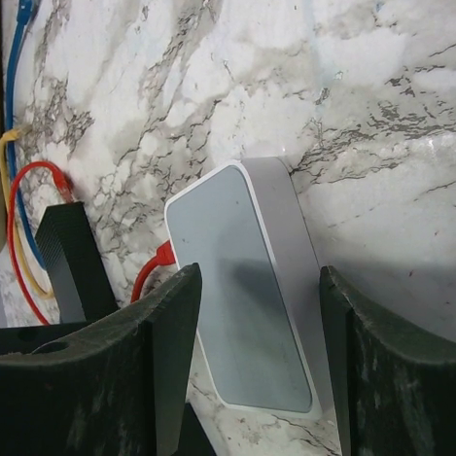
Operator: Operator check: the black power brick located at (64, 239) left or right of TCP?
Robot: That's left.
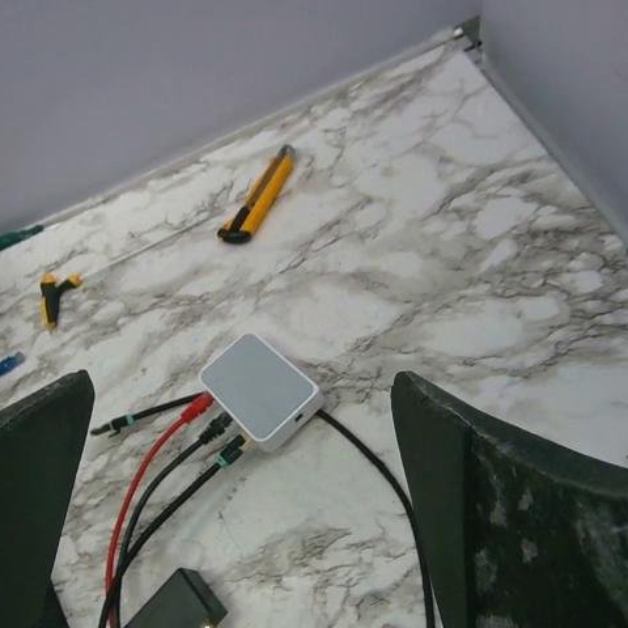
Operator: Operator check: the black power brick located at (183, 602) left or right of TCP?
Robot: That's left.
